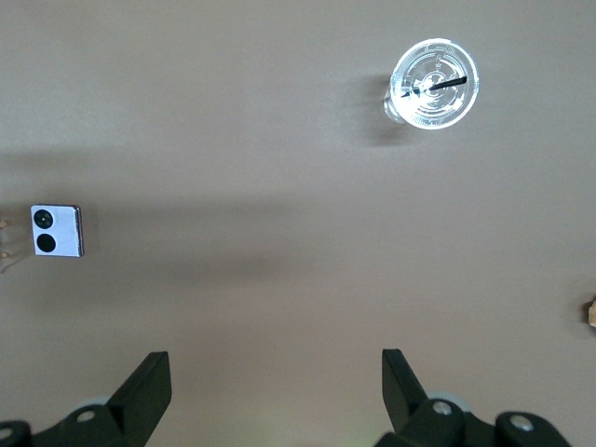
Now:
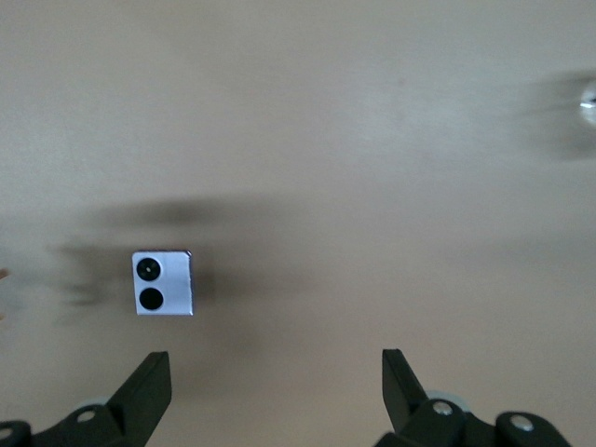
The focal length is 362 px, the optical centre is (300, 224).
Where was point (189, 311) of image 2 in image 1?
[77, 254]
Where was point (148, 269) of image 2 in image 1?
[43, 219]
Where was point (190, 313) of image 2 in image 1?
[77, 255]
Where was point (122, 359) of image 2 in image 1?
[28, 292]
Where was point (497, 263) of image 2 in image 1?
[321, 227]
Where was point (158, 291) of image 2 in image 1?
[52, 237]
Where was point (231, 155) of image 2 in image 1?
[109, 132]
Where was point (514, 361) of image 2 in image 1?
[337, 309]
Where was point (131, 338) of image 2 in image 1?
[35, 275]
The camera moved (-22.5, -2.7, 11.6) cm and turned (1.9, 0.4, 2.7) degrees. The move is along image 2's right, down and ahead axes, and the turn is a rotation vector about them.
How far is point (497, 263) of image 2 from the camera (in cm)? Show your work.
Same point in image 1: (321, 227)
Lens distortion: small
With the camera's turn undone = (321, 227) rotated by (-1.9, -0.4, -2.7) degrees = (319, 238)
Disparity in x = 319 − 497 = -178 px
Pixels from centre = 319 − 300 = 19 px
Depth = (focal length × move right − pixels from centre × move ahead) ÷ disparity = (362 × (-22.5) − 19 × 11.6) ÷ (-178) = (-8145 − 220.4) ÷ (-178) = -8365.4 ÷ (-178) = 47.0 cm
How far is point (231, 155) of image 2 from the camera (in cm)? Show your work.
Same point in image 1: (109, 132)
Lens distortion: small
With the camera's turn undone = (109, 132) rotated by (-1.9, -0.4, -2.7) degrees = (103, 153)
Disparity in x = 103 − 231 = -128 px
Pixels from centre = 103 − 300 = -197 px
Depth = (focal length × move right − pixels from centre × move ahead) ÷ disparity = (362 × (-22.5) − (-197) × 11.6) ÷ (-128) = (-8145 − (-2285.2)) ÷ (-128) = -5859.8 ÷ (-128) = 45.8 cm
